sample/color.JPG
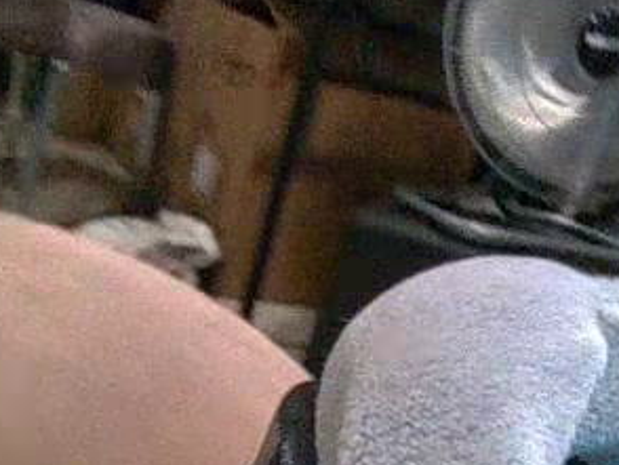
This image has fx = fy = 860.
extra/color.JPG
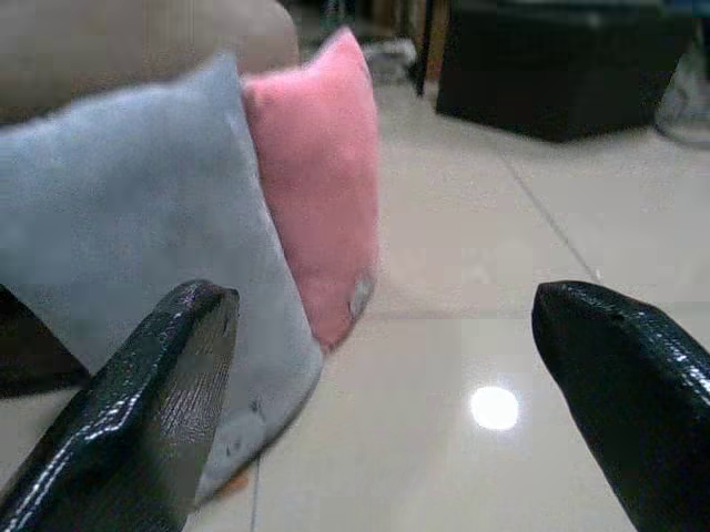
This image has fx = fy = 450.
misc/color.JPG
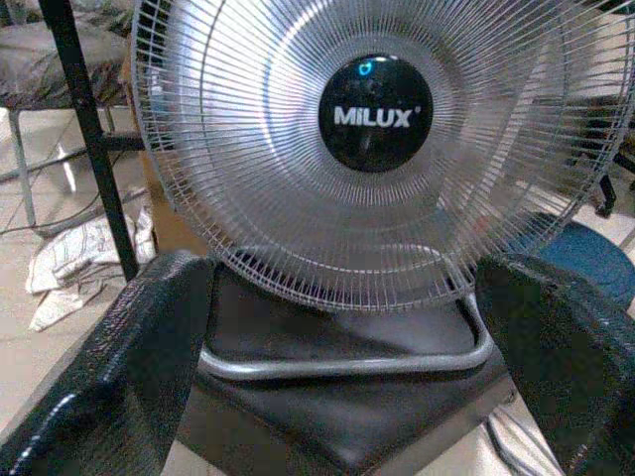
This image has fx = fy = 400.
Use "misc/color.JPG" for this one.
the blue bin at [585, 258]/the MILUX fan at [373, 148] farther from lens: blue bin
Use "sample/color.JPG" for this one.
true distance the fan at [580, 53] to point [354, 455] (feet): 4.4
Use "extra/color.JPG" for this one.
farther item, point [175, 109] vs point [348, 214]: point [348, 214]
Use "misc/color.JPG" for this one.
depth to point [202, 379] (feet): 1.6
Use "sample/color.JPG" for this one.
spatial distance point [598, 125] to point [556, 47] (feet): 0.4
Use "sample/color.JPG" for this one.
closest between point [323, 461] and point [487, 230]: point [323, 461]
